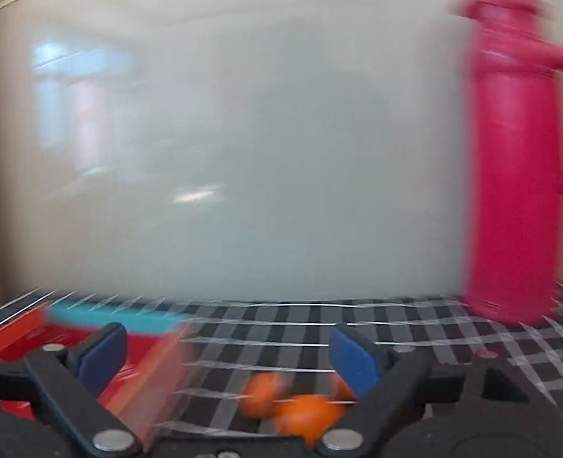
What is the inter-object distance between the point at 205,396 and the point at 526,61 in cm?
45.9

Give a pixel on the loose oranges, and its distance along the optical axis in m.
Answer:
(307, 412), 0.232 m

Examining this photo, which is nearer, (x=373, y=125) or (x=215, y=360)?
(x=215, y=360)

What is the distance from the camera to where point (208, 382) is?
32.7 centimetres

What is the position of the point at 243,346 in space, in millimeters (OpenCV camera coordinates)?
(-37, 122, 391)

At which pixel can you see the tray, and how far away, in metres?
(155, 384), 0.263 metres

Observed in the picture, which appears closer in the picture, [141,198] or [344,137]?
[344,137]

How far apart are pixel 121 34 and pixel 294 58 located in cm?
25.8

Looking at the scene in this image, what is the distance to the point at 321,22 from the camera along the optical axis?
456mm

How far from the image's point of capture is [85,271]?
567 millimetres

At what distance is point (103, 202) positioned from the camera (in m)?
0.541

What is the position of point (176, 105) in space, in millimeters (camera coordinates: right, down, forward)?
(-140, -171, 500)

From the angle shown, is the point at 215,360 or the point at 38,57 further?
the point at 38,57

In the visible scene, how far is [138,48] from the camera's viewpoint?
0.487 metres

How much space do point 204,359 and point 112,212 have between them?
0.958 ft

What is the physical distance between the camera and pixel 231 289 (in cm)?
54.2

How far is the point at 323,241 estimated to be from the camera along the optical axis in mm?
515

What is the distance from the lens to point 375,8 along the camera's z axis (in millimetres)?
443

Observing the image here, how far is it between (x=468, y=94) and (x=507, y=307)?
0.242m

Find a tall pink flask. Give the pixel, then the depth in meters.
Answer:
(515, 164), 0.361 meters
